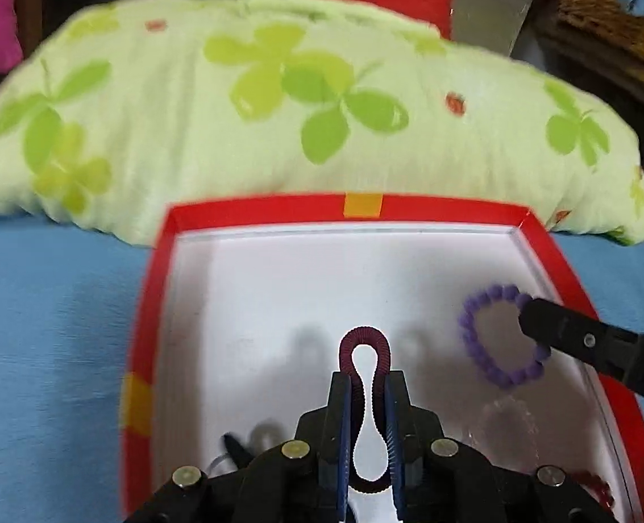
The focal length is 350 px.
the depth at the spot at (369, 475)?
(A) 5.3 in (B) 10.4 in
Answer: (A)
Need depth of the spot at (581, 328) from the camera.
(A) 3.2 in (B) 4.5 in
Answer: (B)
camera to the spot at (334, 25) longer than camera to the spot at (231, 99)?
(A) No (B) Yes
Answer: (B)
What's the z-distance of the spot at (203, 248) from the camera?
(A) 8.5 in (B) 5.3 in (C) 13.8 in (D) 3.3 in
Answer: (A)
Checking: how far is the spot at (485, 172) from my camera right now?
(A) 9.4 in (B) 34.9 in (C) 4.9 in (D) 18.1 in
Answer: (A)
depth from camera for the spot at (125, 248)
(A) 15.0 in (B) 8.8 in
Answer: (B)
